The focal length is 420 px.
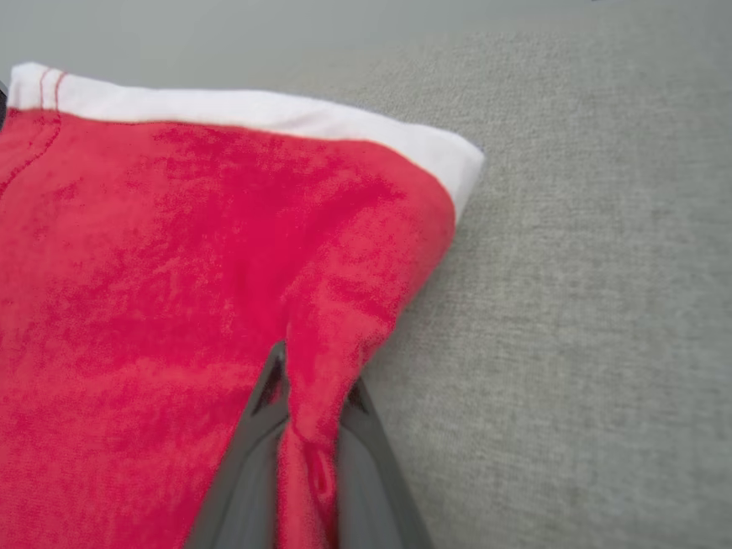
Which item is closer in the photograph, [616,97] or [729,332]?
[729,332]

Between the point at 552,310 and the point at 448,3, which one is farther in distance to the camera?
the point at 448,3

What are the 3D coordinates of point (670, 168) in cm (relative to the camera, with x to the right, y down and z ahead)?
(8.1, -2.8, 12.5)

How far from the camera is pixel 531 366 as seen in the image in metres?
0.096

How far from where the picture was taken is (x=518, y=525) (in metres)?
0.077

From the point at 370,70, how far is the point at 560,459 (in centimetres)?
21.6

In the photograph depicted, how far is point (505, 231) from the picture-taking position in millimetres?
123

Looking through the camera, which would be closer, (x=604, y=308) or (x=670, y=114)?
(x=604, y=308)

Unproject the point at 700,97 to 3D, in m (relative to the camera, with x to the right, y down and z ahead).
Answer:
(0.101, -0.054, 0.144)

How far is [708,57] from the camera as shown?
0.520 feet

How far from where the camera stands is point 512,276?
0.370 ft

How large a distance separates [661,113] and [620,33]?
0.067 meters

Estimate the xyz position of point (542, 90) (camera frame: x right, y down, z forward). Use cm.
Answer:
(6.4, -6.8, 17.0)

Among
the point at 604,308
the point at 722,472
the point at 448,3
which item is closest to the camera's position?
the point at 722,472

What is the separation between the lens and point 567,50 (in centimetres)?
18.9

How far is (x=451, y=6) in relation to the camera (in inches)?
19.92

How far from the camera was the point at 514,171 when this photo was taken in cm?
14.0

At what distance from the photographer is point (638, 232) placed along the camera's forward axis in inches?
4.44

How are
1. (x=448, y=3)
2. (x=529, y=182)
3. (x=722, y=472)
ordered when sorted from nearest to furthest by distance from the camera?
(x=722, y=472)
(x=529, y=182)
(x=448, y=3)

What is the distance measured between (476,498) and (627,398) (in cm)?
3.6

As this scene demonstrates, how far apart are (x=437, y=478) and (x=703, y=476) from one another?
0.045 m

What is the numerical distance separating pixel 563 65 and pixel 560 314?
4.85 inches

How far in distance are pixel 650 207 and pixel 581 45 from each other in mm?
105
